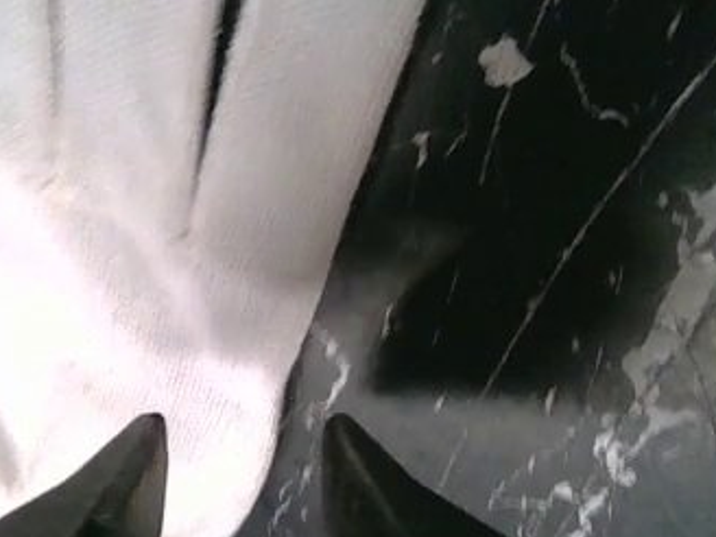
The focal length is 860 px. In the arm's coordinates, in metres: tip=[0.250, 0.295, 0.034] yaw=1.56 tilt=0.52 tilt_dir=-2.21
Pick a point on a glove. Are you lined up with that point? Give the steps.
Glove: pixel (12, 256)
Where the gripper would land: (275, 393)
Offset right in the picture ≈ -0.054 m
Offset up in the picture ≈ 0.017 m
Picture right, in the arm's axes = (cos(yaw), sin(yaw)) = (cos(1.56), sin(1.56)) = (0.011, 1.000)
Picture up, in the arm's axes = (-sin(yaw), cos(yaw)) = (-1.000, 0.011)
Move = offset right * picture right + offset up * picture up = -0.054 * (0.011, 1.000) + 0.017 * (-1.000, 0.011) = (-0.018, -0.054) m
New position = tip + move = (0.250, 0.295) + (-0.018, -0.054) = (0.232, 0.241) m
Distance to move = sqrt((-0.018)^2 + (-0.054)^2) = 0.057 m
Lined up (within 0.02 m)? 0.057 >= 0.02, so no
